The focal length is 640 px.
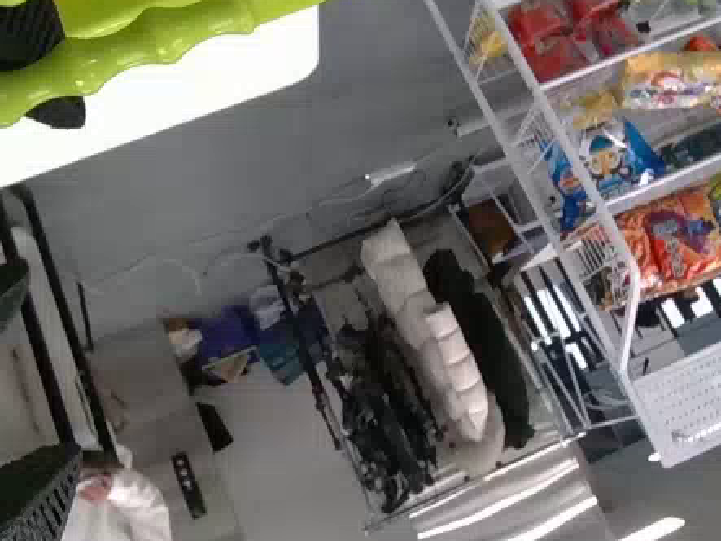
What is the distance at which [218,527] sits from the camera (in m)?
3.50

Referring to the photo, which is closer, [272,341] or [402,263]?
[402,263]

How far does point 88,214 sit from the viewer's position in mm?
2422

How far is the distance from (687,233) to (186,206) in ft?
6.27

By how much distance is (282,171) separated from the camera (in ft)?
9.00

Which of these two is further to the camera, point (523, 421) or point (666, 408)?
point (523, 421)

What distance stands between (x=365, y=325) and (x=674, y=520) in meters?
3.54

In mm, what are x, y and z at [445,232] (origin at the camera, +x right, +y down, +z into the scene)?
(522, -235, 4001)

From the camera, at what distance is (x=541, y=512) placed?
3536 mm

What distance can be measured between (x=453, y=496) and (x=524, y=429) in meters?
0.63

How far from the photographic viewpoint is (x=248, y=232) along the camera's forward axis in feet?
10.32

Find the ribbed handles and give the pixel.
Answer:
[153,44]

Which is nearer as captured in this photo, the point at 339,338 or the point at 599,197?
the point at 599,197

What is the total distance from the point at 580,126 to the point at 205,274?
7.921ft

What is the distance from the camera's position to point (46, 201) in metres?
2.21

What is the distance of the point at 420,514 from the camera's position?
3.47 m

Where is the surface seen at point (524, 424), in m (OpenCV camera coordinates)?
(0.805, 0.757, 3.148)

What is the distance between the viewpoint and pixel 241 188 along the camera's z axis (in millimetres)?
2735
